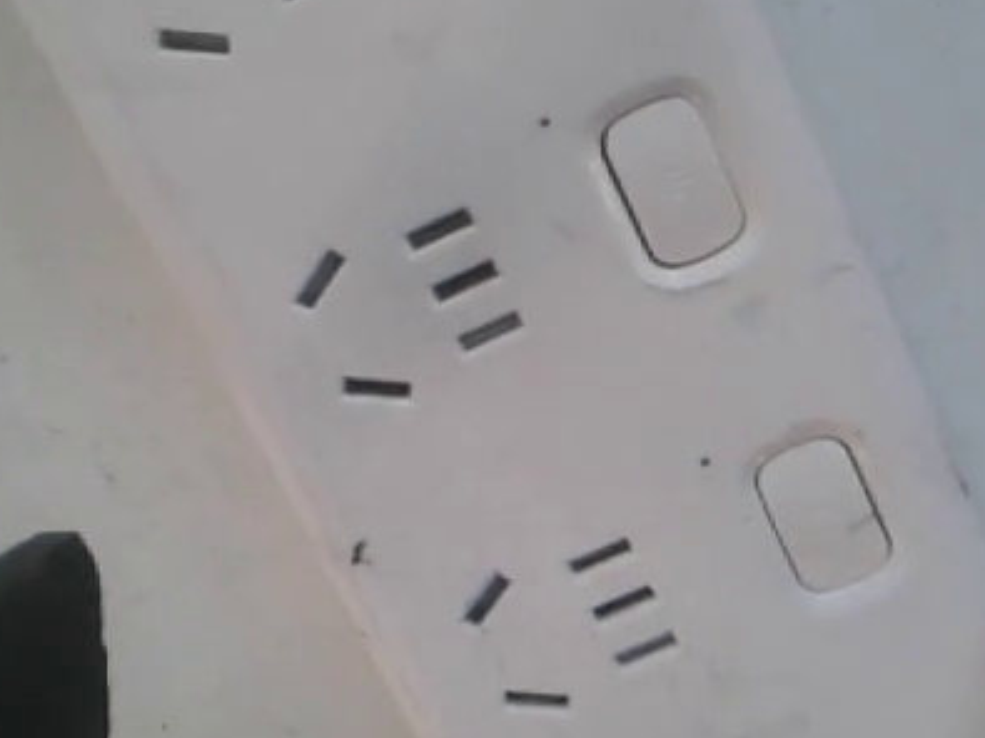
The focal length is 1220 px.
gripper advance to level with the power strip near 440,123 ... 3 centimeters
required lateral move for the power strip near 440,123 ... left
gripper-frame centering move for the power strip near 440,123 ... left by 1 centimeter / up by 4 centimeters
